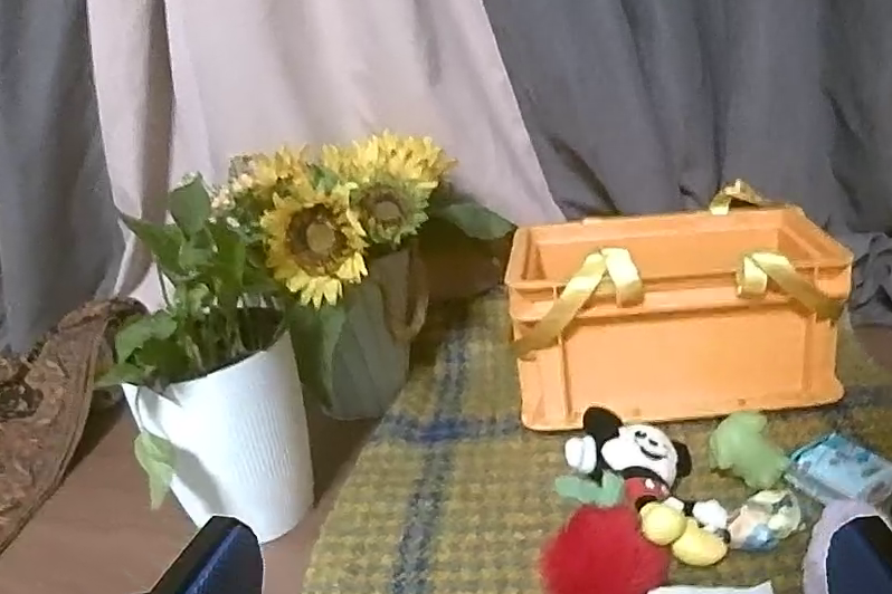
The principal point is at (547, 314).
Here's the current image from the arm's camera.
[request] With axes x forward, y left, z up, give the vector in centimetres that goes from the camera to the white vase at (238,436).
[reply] (44.2, 21.2, -7.7)
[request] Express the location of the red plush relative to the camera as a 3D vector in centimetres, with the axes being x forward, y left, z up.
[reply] (37.2, -3.1, -13.7)
